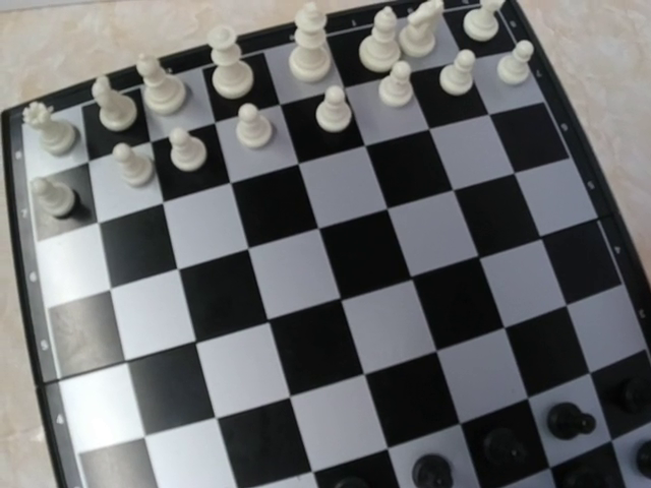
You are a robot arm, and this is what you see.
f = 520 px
1. how much further is the point at (292, 18) than the point at (627, 238) from the cam
I need it in m.
0.047 m
2. how much further is the point at (199, 78) than the point at (560, 437) from the cam
I need it in m.
0.045 m
3. I need to know if the board at (346, 254) is closer than 0.39 m to the camera.
yes
4. Work out how far the point at (410, 453) is from the camera's viewpoint. I need it in m.
0.200 m
5. how far is it the board at (346, 254) to the point at (560, 437)
I need it in m.
0.120 m
6. Distance of the point at (420, 198) from the lens (m)?
0.228 m
